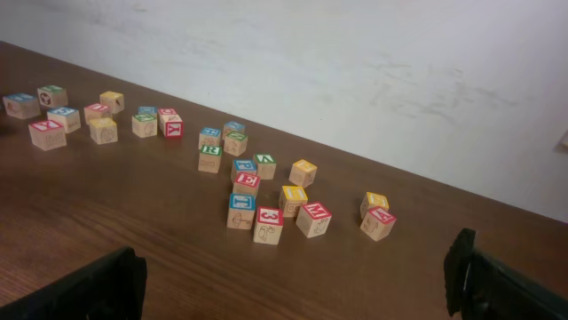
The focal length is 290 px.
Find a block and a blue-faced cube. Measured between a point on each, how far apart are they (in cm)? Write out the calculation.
Block: pixel (269, 221), depth ≈ 33.0 cm
Blue-faced cube: pixel (64, 115), depth ≈ 44.4 cm
Gap in the image plane ≈ 35.3 cm
Depth gap = 44.4 - 33.0 = 11.4 cm
Straight-line distance = √(gap in the image plane² + depth gap²) = √(35.3² + 11.4²) = 37.1 cm
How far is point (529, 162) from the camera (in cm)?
54.2
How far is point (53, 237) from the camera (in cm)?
28.5
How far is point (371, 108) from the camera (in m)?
0.576
